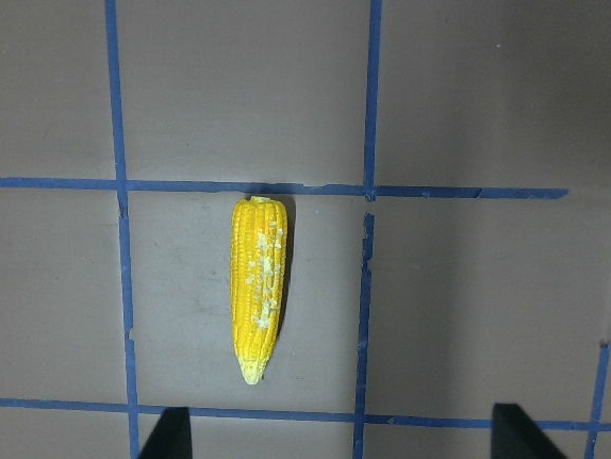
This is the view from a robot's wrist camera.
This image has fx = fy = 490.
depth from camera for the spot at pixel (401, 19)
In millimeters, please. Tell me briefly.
442mm from the camera.
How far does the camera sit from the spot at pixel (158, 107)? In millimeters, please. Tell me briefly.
Approximately 462mm.
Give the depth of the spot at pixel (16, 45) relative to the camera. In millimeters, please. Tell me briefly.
I'd say 456mm.
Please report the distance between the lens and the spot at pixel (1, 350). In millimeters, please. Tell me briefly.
About 512mm from the camera.
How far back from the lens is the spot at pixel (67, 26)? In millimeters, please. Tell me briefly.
Its depth is about 451mm.
